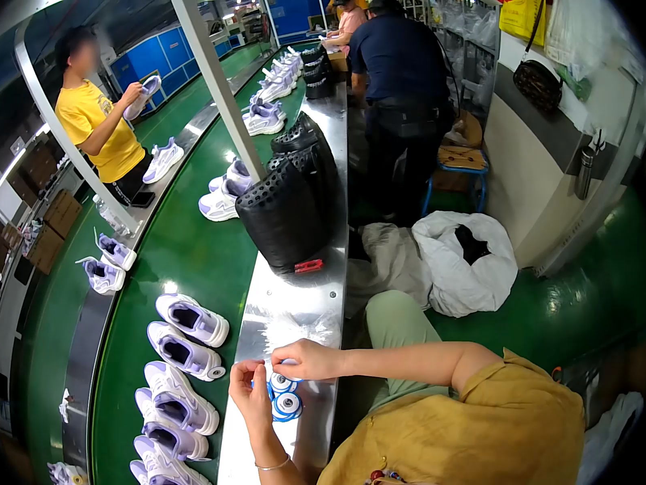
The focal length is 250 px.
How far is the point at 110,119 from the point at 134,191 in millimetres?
416

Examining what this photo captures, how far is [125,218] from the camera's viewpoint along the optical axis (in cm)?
74.9

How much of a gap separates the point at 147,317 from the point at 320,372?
0.62 m

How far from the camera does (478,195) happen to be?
1.34 m

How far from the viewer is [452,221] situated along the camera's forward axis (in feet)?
3.79

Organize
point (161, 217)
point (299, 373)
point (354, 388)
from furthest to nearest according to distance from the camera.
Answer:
1. point (161, 217)
2. point (354, 388)
3. point (299, 373)

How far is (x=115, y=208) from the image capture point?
70.9 centimetres

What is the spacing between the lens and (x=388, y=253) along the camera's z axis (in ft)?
3.77

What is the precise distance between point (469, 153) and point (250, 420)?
4.499 feet

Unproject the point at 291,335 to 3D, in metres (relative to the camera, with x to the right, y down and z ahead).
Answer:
(-0.064, 0.197, 0.497)

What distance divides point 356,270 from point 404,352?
33.60 inches

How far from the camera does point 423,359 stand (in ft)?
1.06

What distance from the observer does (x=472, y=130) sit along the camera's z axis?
1262mm

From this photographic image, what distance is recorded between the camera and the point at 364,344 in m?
0.59

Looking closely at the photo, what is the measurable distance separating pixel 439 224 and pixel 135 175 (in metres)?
1.57

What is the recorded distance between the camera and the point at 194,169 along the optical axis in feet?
3.51

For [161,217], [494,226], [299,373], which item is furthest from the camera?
[494,226]

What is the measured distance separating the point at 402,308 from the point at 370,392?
247mm

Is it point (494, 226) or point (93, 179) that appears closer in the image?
point (93, 179)

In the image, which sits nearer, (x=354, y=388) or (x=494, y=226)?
(x=354, y=388)

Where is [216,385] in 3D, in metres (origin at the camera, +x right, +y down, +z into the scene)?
(-0.243, 0.338, 0.470)

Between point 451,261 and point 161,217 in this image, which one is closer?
point 161,217

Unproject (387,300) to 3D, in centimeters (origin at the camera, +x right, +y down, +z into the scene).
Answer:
(15.2, 13.8, 56.4)
